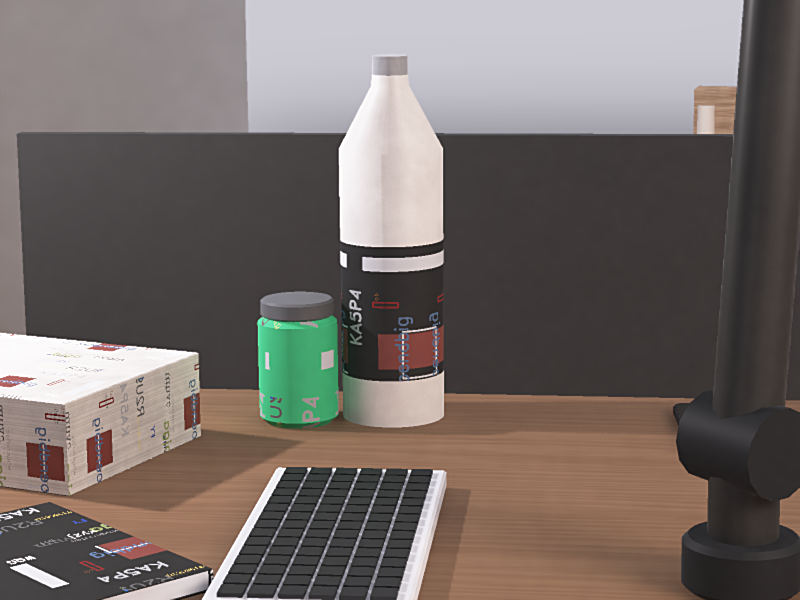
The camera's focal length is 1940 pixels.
### Camera distance of the jar seen at (298,360) in metres?
1.63 m

### What's the difference between how far the bottle seen at (392,257) is and how far the keyboard seen at (335,536) is from the camera in metres?
0.32 m

### Camera-to-spot at (66,8) range in metres?
5.42 m

